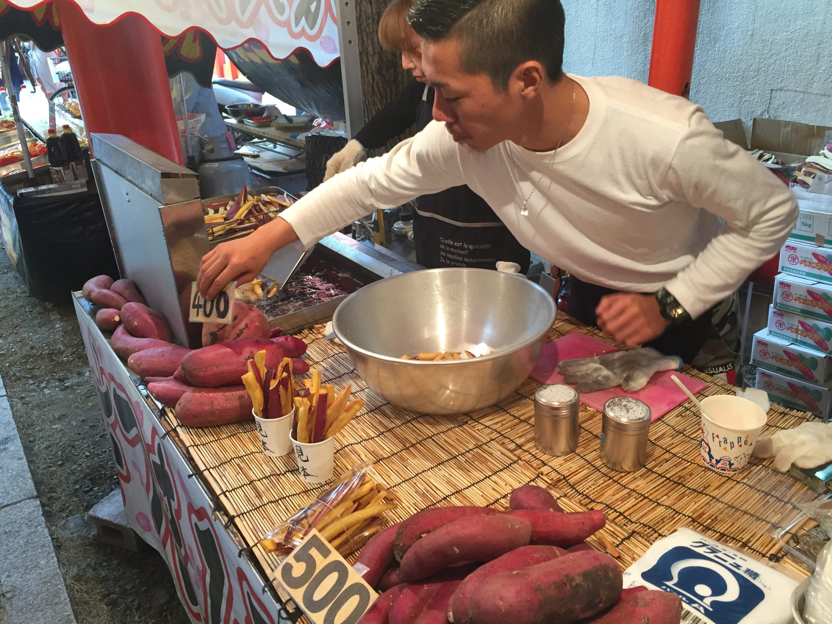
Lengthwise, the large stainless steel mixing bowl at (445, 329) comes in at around 0.4 m.
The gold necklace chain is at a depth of 1.4 m.
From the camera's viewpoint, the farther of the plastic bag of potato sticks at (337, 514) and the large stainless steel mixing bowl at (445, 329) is the large stainless steel mixing bowl.
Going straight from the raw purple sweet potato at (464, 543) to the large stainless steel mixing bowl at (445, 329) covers 0.7 m.
